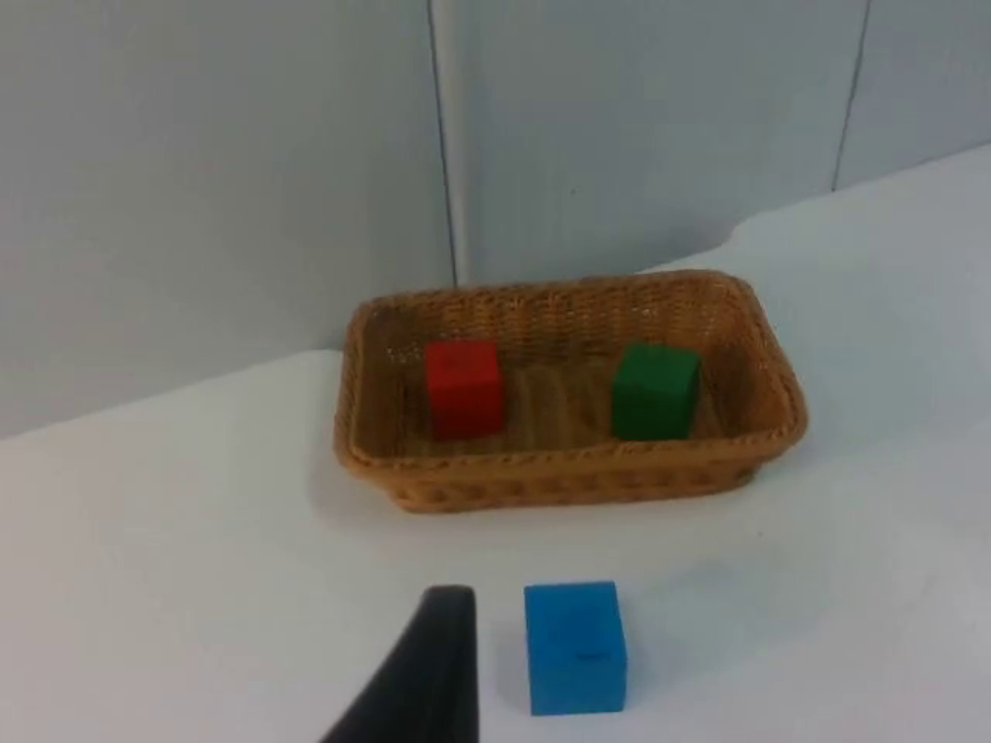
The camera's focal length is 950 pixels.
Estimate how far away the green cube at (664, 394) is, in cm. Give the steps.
True size ≈ 5.7 cm
Opposite edges: (611, 390), (698, 397)
Size in pixels = √((698 − 611)² + (397 − 390)²) = 87 px
Depth = focal length × true size ÷ size in pixels = 950 × 5.7 ÷ 87 = 62.2 cm
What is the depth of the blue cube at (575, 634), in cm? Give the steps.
True size ≈ 6.6 cm
Opposite edges: (573, 583), (580, 713)
Size in pixels = √((580 − 573)² + (713 − 583)²) = 130 px
Depth = focal length × true size ÷ size in pixels = 950 × 6.6 ÷ 130 = 48.2 cm
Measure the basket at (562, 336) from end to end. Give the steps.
True size ≈ 29.1 cm
Opposite edges: (338, 412), (793, 374)
Size in pixels = √((793 − 338)² + (412 − 374)²) = 457 px
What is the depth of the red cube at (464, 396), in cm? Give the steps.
True size ≈ 6.6 cm
Opposite edges: (461, 341), (467, 437)
Size in pixels = √((467 − 461)² + (437 − 341)²) = 96 px
Depth = focal length × true size ÷ size in pixels = 950 × 6.6 ÷ 96 = 65.3 cm
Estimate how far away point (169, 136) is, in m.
0.613
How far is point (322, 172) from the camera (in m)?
0.675
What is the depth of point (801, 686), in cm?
51.0
